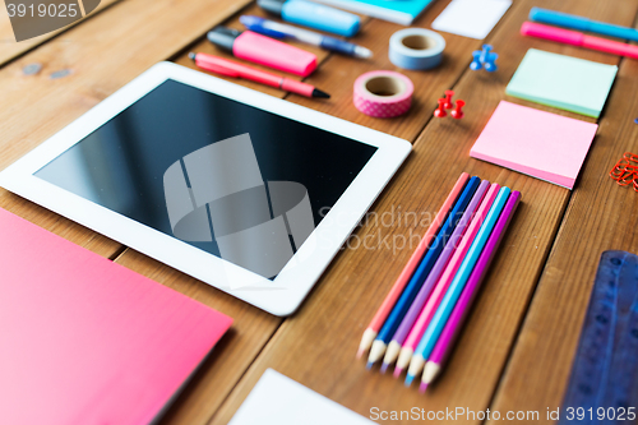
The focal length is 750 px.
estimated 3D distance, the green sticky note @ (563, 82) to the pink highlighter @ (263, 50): 25.4 centimetres
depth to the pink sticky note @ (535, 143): 55.9 centimetres
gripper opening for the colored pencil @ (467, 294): 0.8 centimetres
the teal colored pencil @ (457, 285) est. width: 0.8 centimetres
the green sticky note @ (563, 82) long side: 8.2 centimetres
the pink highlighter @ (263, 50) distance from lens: 65.2 centimetres
